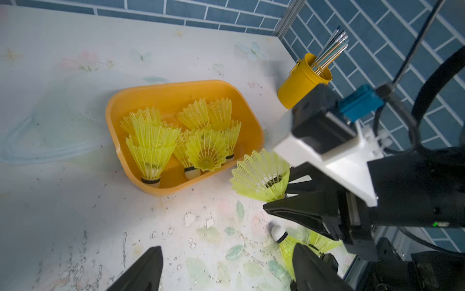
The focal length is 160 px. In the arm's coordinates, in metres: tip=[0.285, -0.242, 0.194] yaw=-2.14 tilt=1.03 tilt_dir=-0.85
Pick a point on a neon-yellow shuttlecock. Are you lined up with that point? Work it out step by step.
Neon-yellow shuttlecock: at (261, 173)
Going straight down, the gripper lands at: (176, 250)
Error right in the picture ≈ 0.067 m
Error up in the picture ≈ 0.072 m
Picture right, in the arm's axes = (cos(yaw), sin(yaw)) = (cos(-2.14), sin(-2.14)) = (-0.539, -0.842)
Picture up, in the arm's axes = (-sin(yaw), cos(yaw)) = (0.842, -0.539)
Move = error right × picture right + error up × picture up = 0.067 × (-0.539, -0.842) + 0.072 × (0.842, -0.539) = (0.025, -0.095) m
New position = tip + move = (0.285, -0.242) + (0.025, -0.095) = (0.310, -0.337) m
Distance to move = √(0.025² + (-0.095)²) = 0.098 m
Lined up (within 0.02 m)? 0.098 ≥ 0.02, so no
